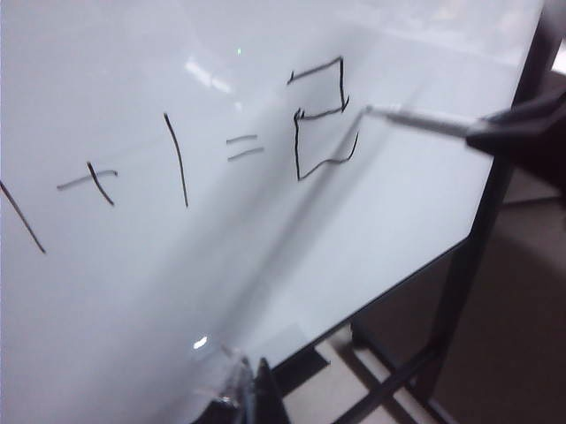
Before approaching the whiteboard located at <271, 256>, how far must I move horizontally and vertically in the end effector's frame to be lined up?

The in-plane displacement from the gripper axis to the whiteboard located at <271, 256> amounts to 1.1 cm left and 14.0 cm down.

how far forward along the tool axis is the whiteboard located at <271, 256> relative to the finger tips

Moving straight along its axis, the tool tip reaches the level of the whiteboard located at <271, 256> after 24.7 cm.

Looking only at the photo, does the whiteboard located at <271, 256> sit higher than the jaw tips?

Yes.

